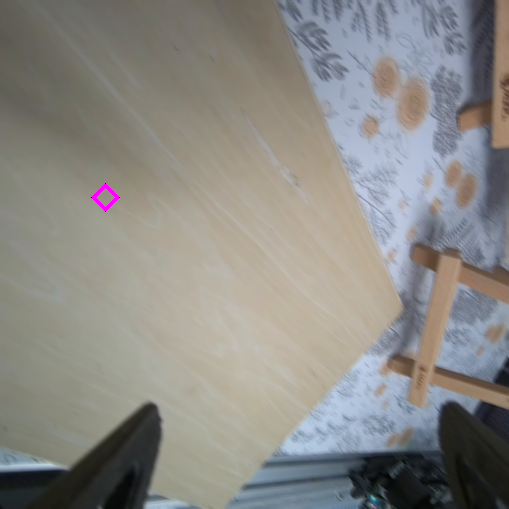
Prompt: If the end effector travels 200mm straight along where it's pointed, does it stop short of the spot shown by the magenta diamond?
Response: no

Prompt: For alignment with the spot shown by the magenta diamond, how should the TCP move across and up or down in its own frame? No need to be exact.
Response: left 113mm and up 39mm

